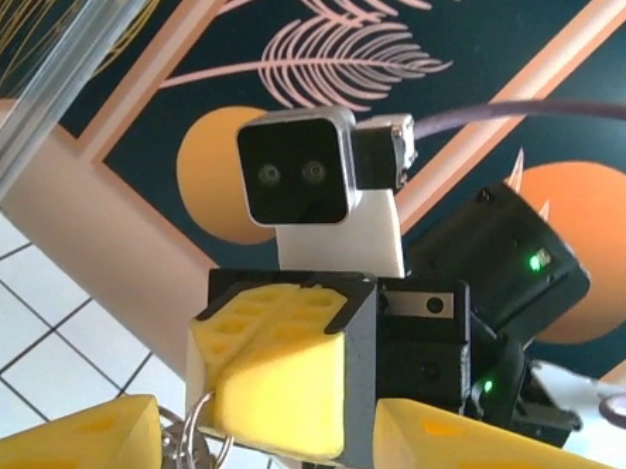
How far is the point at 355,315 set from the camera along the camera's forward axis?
16.6 cm

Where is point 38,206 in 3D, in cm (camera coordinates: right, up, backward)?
(-37.7, 3.8, -73.5)

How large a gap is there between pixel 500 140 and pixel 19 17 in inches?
21.48

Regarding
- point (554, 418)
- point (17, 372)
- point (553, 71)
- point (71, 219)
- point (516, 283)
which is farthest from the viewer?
point (71, 219)

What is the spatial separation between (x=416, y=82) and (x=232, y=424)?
23.09 inches

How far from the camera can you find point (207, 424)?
0.458ft

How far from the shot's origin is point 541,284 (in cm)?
27.2

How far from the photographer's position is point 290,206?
0.219m

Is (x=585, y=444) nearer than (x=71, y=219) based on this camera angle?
Yes

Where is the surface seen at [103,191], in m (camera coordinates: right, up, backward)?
(-0.280, 0.058, -0.724)

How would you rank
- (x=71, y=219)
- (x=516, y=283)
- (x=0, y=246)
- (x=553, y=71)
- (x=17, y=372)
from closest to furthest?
(x=516, y=283), (x=17, y=372), (x=0, y=246), (x=553, y=71), (x=71, y=219)

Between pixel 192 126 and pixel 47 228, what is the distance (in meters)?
0.256

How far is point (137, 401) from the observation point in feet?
0.277

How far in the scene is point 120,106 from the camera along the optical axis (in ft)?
2.271

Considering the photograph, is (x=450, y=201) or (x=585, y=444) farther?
(x=450, y=201)

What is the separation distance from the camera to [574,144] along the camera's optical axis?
67.0cm

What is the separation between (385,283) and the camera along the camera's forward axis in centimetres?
21.9

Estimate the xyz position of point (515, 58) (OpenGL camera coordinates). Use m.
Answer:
(0.227, 0.199, -0.648)

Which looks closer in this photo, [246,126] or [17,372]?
[246,126]

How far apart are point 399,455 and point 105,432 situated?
0.041 metres

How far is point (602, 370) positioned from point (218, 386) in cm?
72.8

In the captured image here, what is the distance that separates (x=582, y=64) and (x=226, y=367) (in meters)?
0.637

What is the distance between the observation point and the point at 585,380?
13.68 inches
